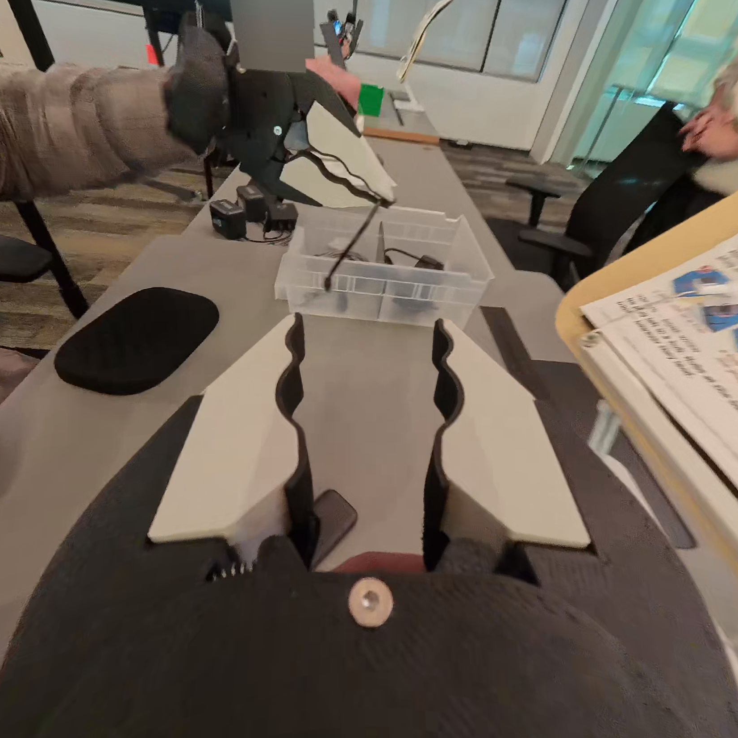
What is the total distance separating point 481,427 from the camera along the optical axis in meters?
0.08

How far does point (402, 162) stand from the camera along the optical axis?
1367 millimetres

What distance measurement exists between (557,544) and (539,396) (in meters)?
0.46

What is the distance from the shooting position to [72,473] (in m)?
0.33

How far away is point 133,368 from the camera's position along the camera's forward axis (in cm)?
39.9

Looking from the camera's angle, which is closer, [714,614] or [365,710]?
[365,710]

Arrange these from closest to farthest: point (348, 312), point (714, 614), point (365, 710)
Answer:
point (365, 710) → point (714, 614) → point (348, 312)

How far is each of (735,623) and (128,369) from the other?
2.027ft

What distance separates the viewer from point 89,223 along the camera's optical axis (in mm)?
2056

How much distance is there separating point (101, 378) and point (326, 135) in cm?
33.6

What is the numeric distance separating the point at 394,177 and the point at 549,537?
1.37 m

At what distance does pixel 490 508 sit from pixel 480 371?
0.144 feet

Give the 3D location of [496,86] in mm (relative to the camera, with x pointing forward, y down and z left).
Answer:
(4176, -3390, -1528)

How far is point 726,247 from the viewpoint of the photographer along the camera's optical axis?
0.839ft

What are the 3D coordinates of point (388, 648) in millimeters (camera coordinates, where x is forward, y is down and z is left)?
(47, 35, -3)

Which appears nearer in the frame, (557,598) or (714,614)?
(557,598)

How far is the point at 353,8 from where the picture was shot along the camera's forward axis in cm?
366.7

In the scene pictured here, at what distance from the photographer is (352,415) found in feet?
1.35

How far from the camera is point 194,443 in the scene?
7.9 centimetres

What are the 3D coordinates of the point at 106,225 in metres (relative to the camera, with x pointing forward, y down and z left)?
(2.053, -0.836, 1.518)

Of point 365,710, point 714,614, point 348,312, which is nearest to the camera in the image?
point 365,710

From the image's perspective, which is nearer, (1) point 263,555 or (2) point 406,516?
(1) point 263,555

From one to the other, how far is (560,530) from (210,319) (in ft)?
1.63
